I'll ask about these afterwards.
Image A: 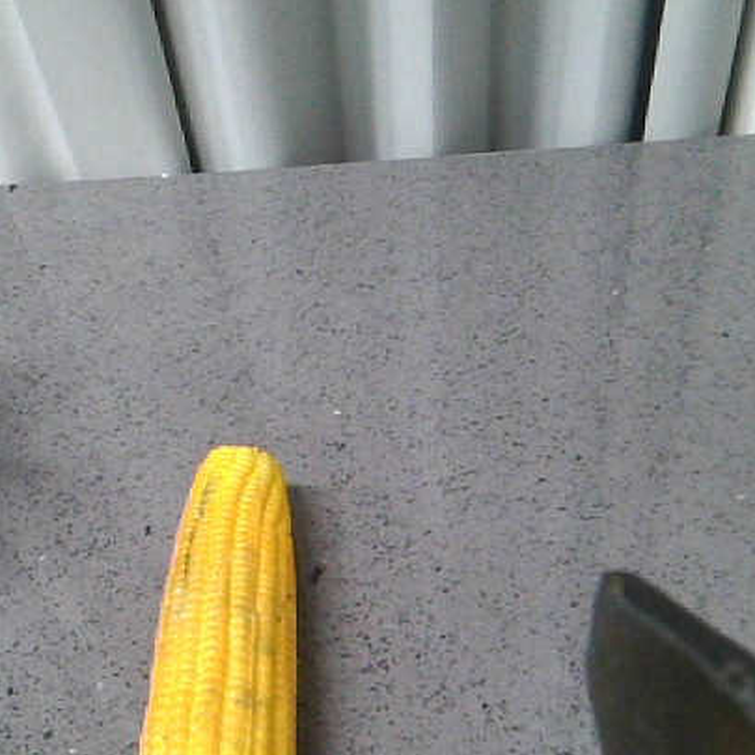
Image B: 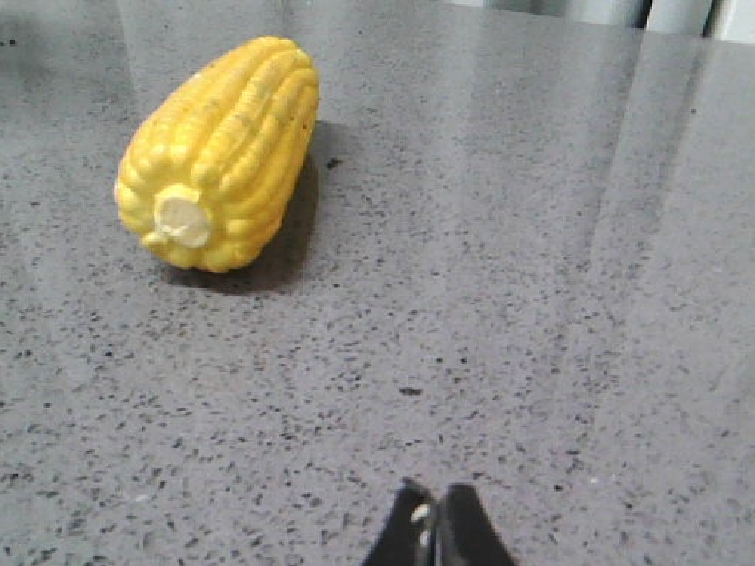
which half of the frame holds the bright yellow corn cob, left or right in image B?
Left
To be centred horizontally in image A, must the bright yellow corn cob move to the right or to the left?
Right
